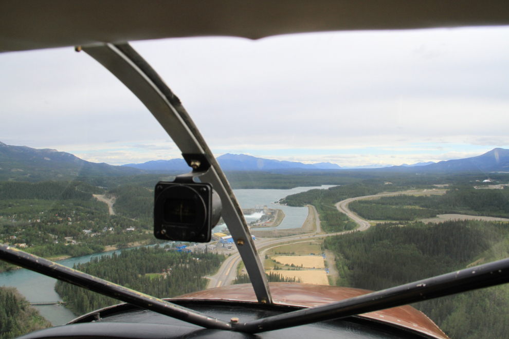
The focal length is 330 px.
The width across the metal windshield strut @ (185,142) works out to 4.1 cm.
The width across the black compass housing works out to 9.1 cm.
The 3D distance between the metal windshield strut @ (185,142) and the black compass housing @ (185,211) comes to 14.6 cm.
